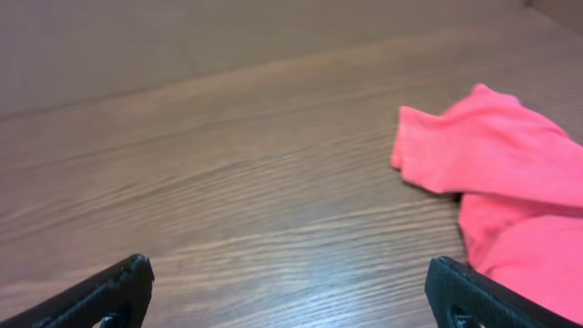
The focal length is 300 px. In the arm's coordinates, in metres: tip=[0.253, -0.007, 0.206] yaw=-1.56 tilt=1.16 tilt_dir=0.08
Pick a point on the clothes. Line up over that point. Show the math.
Clothes: pixel (510, 182)
Where the gripper would land: below the picture
Error right in the picture ~ 0.195 m
Error up in the picture ~ 0.142 m
Picture right, in the arm's axes = (cos(yaw), sin(yaw)) = (cos(-1.56), sin(-1.56)) = (0.011, -1.000)
Picture up, in the arm's axes = (-sin(yaw), cos(yaw)) = (1.000, 0.011)
Move = error right * picture right + error up * picture up = 0.195 * (0.011, -1.000) + 0.142 * (1.000, 0.011) = (0.144, -0.193) m
Target = tip + move = (0.253, -0.007) + (0.144, -0.193) = (0.397, -0.200) m
Distance to move = sqrt(0.144**2 + (-0.193)**2) = 0.241 m
Lined up to begin with (within 0.02 m)? 0.241 >= 0.02, so no
